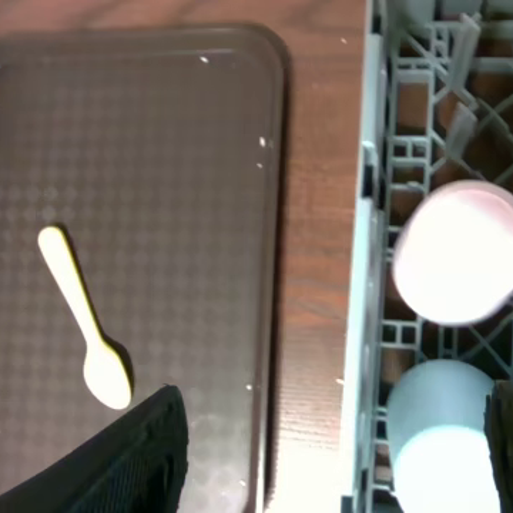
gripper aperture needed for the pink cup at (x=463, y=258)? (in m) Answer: 0.057 metres wide.
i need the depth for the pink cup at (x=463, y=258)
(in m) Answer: Maybe 0.210 metres.
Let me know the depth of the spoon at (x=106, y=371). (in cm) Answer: I'd say 36.9 centimetres.
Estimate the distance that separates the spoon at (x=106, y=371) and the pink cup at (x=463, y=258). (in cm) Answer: Around 30.2 centimetres.
